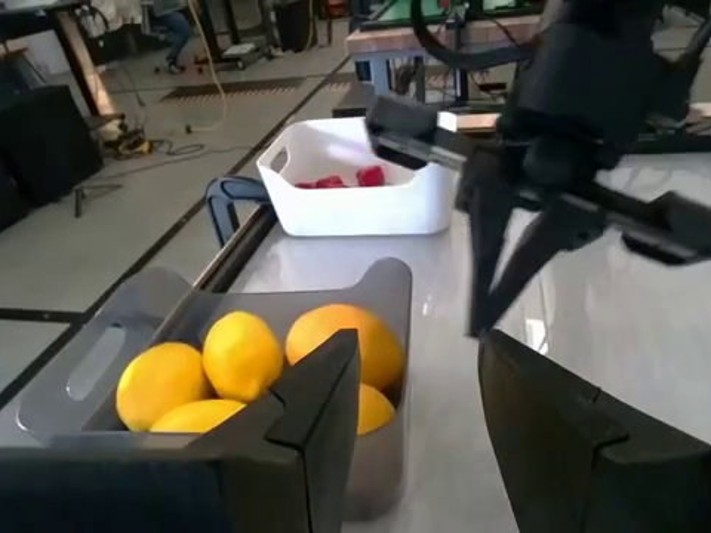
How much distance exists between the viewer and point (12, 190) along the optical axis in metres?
2.83

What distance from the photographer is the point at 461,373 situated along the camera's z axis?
0.33 metres

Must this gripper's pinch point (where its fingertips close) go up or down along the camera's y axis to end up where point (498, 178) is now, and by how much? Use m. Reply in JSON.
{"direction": "up", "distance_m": 0.062}

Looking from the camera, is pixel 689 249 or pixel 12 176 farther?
pixel 12 176

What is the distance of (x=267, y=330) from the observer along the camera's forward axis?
12.88 inches

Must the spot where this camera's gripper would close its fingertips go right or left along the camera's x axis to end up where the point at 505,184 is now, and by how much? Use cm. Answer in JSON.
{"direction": "right", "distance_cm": 5.5}

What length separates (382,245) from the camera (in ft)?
1.55

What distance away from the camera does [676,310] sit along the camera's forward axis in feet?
1.12

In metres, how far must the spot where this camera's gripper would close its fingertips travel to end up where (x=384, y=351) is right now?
0.17

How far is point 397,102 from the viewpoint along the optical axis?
234 millimetres

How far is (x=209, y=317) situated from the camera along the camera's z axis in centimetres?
35.1

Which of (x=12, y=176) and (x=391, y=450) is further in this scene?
(x=12, y=176)

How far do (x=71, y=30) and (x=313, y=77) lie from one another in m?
1.94

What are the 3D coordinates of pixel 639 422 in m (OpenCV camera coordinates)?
(0.038, 0.021, 0.062)

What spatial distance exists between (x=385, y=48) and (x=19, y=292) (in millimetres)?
1918

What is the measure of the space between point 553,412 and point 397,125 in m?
0.19

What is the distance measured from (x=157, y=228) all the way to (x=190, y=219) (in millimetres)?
168

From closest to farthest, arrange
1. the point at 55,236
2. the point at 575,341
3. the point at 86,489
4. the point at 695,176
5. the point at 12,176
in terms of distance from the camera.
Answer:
1. the point at 86,489
2. the point at 575,341
3. the point at 695,176
4. the point at 55,236
5. the point at 12,176

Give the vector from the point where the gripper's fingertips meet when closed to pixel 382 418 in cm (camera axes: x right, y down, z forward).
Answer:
(-0.3, 5.2, 11.8)

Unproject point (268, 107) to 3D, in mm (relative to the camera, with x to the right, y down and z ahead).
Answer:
(-710, -1314, 4009)

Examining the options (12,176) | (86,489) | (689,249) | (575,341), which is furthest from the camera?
(12,176)

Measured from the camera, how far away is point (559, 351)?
328 mm

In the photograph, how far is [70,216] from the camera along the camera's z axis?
281.9 cm

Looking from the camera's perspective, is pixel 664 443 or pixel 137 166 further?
pixel 137 166

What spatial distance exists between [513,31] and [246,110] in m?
3.01

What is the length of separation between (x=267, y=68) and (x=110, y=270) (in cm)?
353.2

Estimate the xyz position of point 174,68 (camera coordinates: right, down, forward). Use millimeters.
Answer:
(-1887, -2064, 5104)
